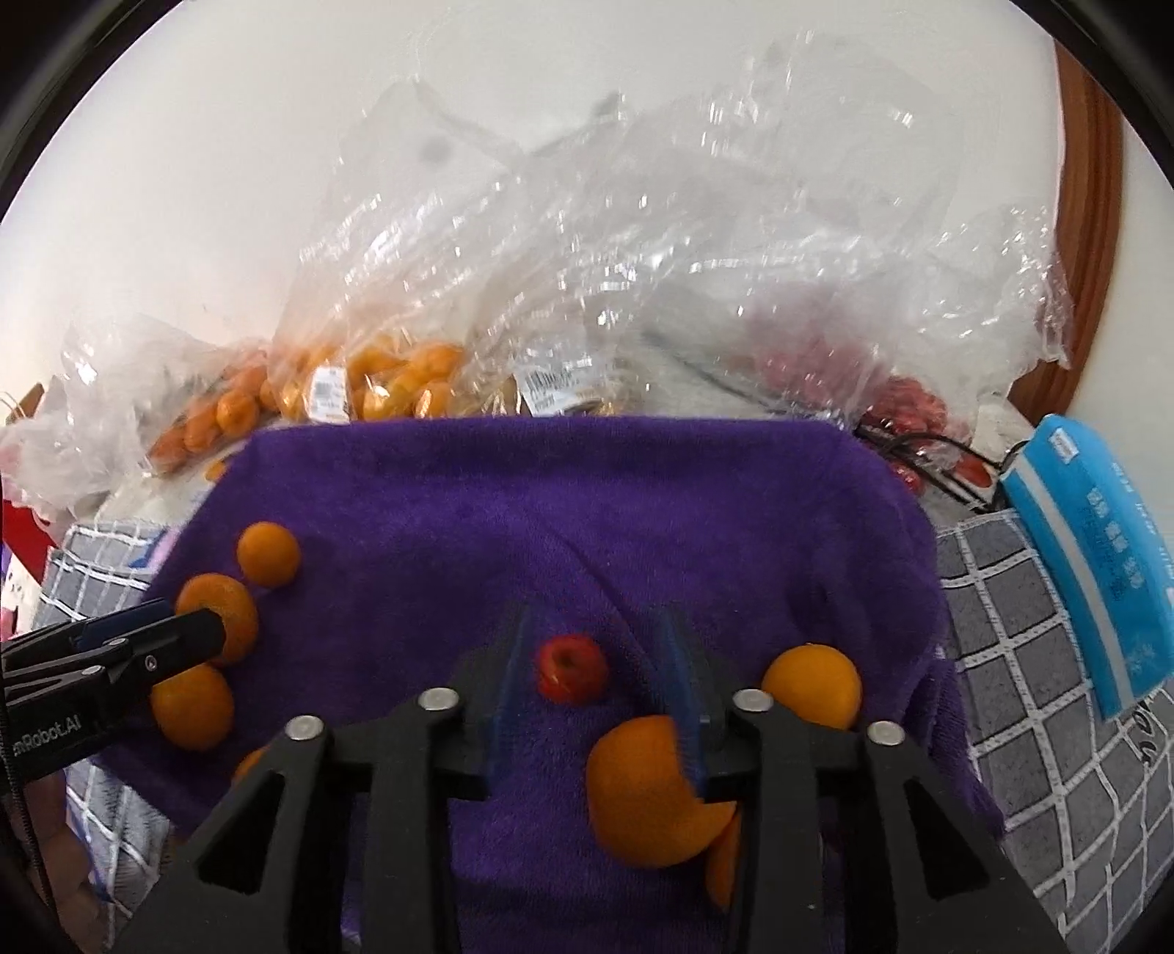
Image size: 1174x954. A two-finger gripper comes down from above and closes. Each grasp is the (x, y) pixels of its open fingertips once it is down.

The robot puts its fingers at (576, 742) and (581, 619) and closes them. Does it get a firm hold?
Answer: Yes

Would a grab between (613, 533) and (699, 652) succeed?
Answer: No

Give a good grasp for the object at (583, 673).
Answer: [[509, 692], [638, 660]]

